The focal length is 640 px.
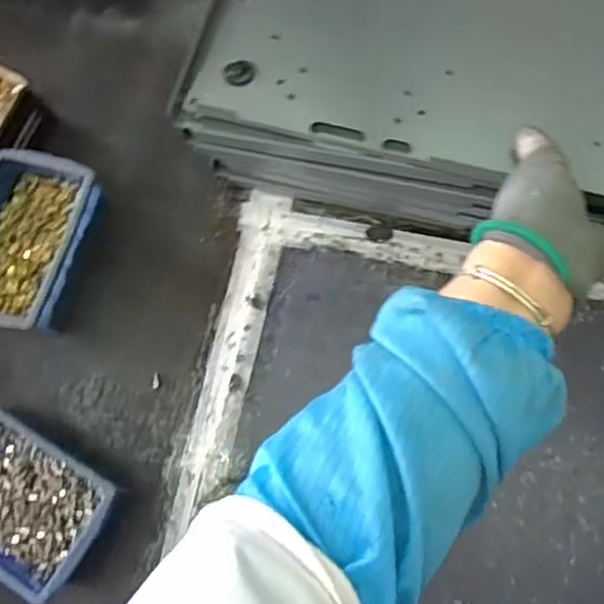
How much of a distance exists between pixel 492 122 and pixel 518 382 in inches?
8.83

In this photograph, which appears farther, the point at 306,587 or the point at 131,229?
the point at 131,229

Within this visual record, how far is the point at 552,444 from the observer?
0.489m

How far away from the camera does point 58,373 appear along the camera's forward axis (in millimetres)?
562

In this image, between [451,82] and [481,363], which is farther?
[451,82]

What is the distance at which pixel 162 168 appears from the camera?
62.0 cm

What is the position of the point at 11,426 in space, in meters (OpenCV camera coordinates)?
(-0.224, 0.096, 0.524)

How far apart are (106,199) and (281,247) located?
175 mm

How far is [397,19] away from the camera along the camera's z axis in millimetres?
494

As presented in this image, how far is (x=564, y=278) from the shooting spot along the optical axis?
0.338 meters

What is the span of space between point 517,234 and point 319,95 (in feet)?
0.674

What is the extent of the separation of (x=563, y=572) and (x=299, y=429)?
28.4 centimetres

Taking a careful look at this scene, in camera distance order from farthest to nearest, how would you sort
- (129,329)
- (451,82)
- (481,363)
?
(129,329) > (451,82) > (481,363)

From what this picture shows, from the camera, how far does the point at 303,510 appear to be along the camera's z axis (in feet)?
0.970

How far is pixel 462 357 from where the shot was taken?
1.001 feet

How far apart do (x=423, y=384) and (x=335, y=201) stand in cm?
29.1

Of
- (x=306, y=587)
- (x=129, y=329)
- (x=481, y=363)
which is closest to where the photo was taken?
(x=306, y=587)

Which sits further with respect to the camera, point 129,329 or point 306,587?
point 129,329

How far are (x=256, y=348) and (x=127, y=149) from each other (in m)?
0.242

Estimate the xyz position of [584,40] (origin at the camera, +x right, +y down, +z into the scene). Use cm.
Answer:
(21.7, -20.1, 46.6)

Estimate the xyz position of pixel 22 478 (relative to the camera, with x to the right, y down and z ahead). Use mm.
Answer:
(-213, 135, 519)

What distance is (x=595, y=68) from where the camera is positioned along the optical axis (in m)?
0.456

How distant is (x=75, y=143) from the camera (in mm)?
635
